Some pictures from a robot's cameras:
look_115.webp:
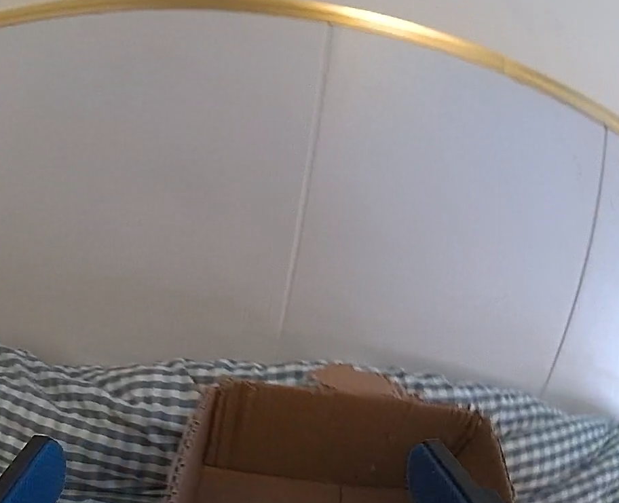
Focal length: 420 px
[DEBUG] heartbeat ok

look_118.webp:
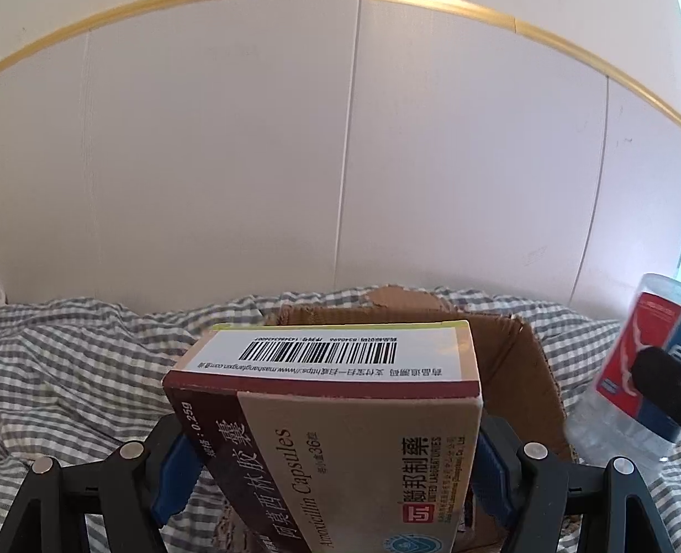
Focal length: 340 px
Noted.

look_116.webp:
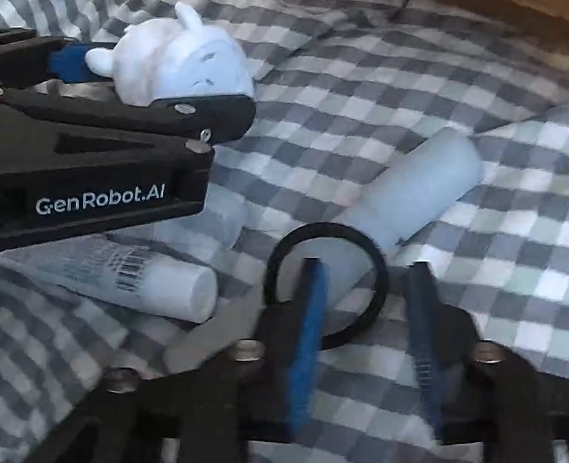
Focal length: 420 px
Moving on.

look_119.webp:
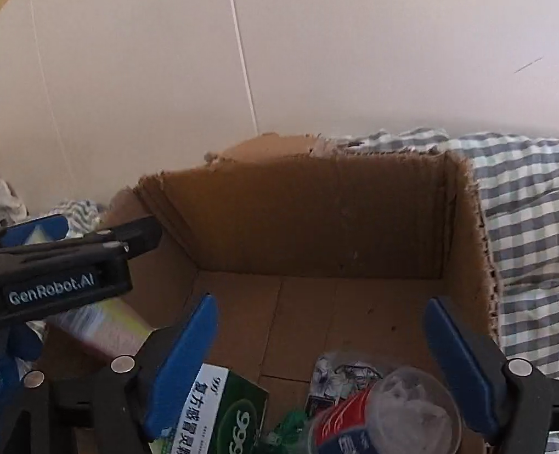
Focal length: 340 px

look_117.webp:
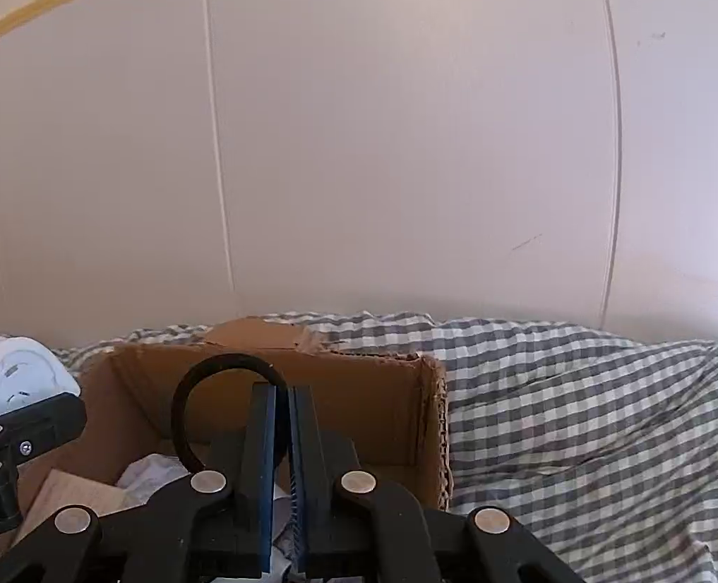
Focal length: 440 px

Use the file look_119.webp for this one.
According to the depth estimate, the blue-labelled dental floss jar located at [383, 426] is 141 millimetres from the camera.
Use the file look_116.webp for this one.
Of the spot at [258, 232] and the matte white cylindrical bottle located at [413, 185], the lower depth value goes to the matte white cylindrical bottle located at [413, 185].
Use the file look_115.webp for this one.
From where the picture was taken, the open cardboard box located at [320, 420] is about 353 millimetres away.
